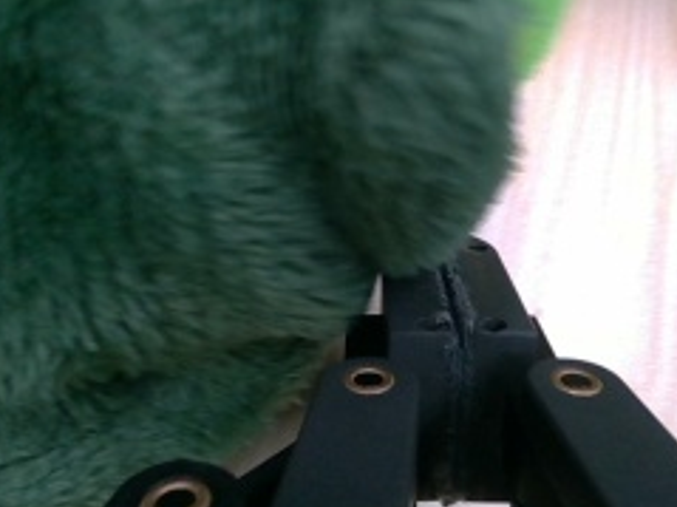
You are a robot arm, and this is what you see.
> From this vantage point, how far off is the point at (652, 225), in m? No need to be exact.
0.14 m
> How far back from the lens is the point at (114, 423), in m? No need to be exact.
0.09 m
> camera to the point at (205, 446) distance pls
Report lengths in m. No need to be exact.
0.09 m
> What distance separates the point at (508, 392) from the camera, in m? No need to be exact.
0.08 m
